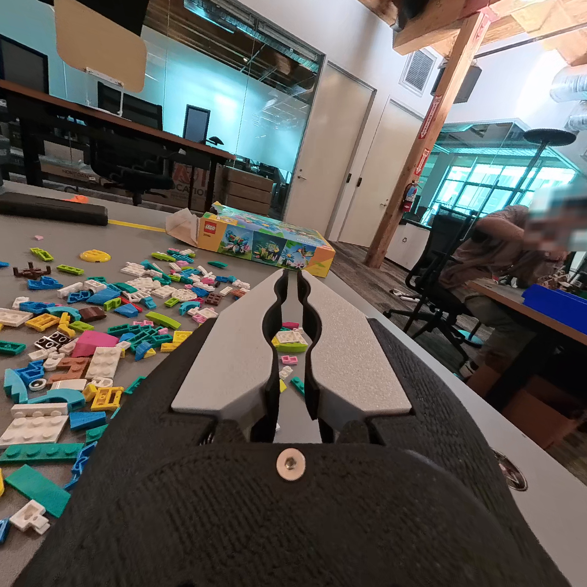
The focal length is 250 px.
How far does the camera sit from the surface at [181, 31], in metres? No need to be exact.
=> 2.85 metres.
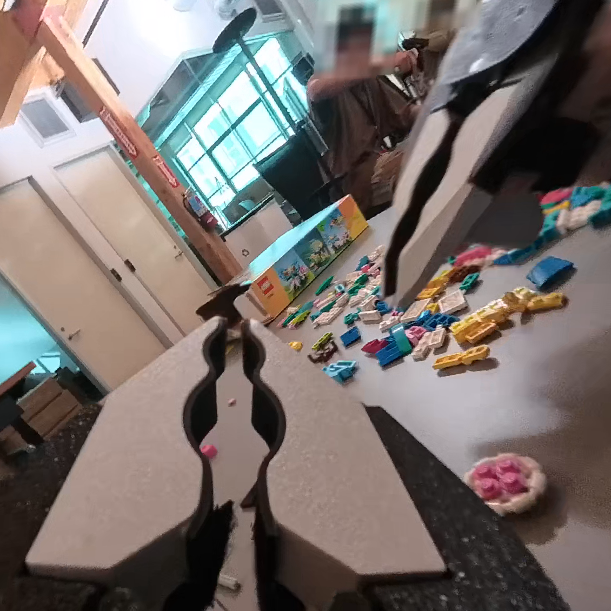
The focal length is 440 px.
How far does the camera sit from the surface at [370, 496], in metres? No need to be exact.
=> 0.07 metres.
